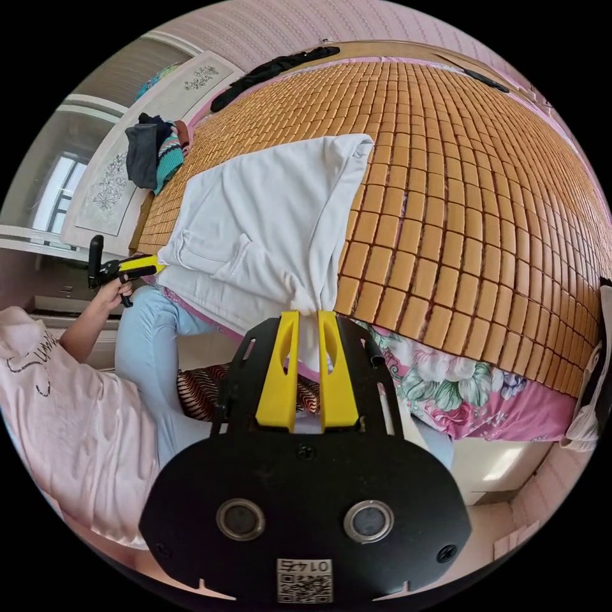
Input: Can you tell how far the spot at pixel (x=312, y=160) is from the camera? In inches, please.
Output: 7.3 in
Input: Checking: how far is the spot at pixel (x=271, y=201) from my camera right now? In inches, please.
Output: 8.3 in
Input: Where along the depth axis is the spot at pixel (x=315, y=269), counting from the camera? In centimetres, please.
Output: 16.7 cm
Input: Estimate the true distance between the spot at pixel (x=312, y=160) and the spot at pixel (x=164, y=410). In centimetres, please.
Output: 47.7 cm
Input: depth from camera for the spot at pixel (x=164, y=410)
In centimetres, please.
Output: 23.6 cm
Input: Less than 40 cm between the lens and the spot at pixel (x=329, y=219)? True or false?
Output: true
